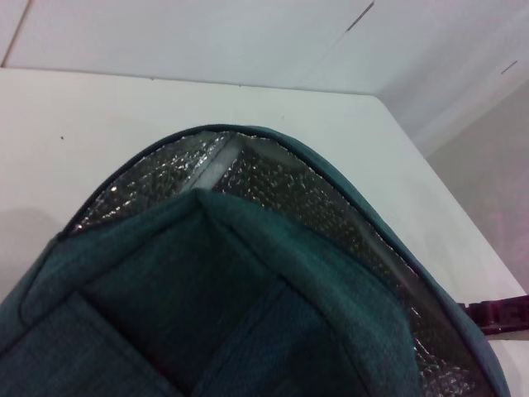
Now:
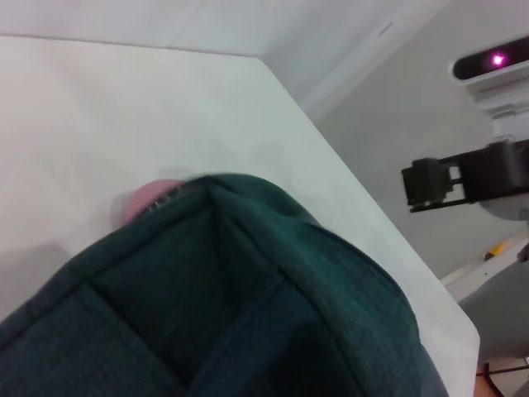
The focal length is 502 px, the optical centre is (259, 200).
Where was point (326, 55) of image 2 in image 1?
[444, 92]
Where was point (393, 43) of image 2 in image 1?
[517, 80]
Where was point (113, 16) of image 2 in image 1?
[250, 61]
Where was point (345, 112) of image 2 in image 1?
[460, 148]
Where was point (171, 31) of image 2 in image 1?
[298, 72]
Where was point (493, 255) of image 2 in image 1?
out of view
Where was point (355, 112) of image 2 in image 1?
[472, 149]
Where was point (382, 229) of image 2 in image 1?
[498, 273]
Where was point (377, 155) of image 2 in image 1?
[494, 194]
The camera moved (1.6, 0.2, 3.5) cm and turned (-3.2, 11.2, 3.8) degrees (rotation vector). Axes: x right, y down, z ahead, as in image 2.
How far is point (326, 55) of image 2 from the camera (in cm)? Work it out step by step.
In image 1: (444, 92)
Lens distortion: small
Corrected for the turn = (444, 92) rotated by (3.2, -11.2, -3.8) degrees = (333, 60)
Parallax in x = 333 − 326 = 7 px, too small to triangulate
Estimated depth ≈ 107.7 cm
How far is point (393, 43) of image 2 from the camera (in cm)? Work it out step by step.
In image 1: (517, 80)
Lens distortion: small
Corrected for the turn = (517, 80) rotated by (3.2, -11.2, -3.8) degrees = (397, 47)
Parallax in x = 397 − 393 = 4 px, too small to triangulate
Estimated depth ≈ 137.5 cm
